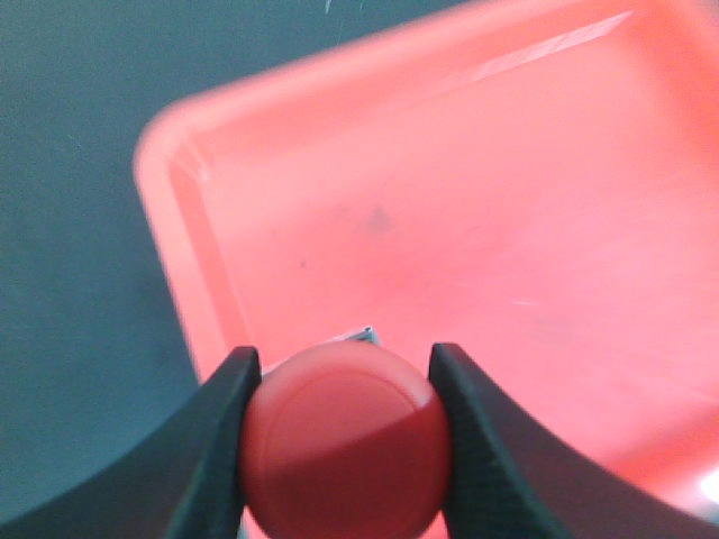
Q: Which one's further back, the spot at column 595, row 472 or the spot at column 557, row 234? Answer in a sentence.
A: The spot at column 557, row 234, it's more distant.
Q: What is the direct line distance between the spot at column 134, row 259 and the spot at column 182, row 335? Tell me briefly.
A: roughly 4.8 cm
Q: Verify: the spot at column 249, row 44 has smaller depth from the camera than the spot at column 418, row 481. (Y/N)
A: N.
